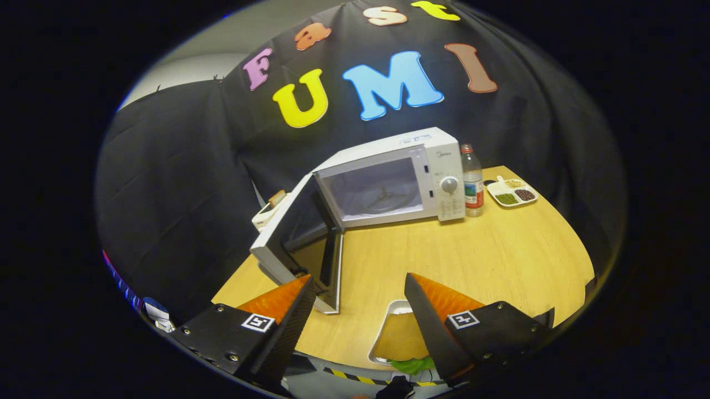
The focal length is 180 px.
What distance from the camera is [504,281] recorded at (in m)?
0.239

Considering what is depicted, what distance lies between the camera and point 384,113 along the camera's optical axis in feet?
2.095

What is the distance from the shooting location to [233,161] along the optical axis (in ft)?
2.946

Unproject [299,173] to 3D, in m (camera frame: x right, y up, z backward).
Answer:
(-0.325, 0.202, -0.923)

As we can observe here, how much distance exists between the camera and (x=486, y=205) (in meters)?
0.441

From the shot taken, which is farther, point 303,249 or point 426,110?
point 426,110

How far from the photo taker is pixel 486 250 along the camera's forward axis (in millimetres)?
321

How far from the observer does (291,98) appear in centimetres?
69.0

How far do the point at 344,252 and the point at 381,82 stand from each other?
722 mm

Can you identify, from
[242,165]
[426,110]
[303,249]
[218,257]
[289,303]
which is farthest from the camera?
[242,165]

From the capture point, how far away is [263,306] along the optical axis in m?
0.084

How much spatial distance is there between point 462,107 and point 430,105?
13.1 cm

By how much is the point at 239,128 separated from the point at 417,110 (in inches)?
39.20

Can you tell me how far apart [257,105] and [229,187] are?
0.569 m

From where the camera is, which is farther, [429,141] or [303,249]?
[429,141]

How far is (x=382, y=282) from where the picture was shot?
1.196 feet

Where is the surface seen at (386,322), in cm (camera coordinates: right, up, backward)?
(4.8, -24.2, -26.4)

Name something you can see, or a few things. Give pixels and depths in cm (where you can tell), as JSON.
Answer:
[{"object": "plastic water bottle", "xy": [472, 180]}, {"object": "white microwave", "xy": [399, 177]}, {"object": "wooden table", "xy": [488, 255], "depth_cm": 31.0}, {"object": "small white divided dish", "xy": [513, 193], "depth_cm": 42.5}]
